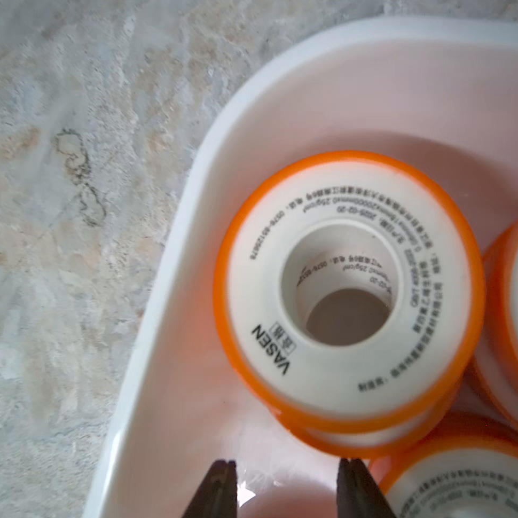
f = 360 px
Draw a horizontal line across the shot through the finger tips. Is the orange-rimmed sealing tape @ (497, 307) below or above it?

above

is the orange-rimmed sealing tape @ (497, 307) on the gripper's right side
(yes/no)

yes

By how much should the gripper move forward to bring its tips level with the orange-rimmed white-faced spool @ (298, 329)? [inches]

0.7

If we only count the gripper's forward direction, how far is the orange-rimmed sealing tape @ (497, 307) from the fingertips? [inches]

0.6

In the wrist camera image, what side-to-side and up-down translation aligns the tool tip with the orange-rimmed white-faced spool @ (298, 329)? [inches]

right by 0.2 / up by 1.3

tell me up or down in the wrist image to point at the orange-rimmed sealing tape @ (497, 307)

up

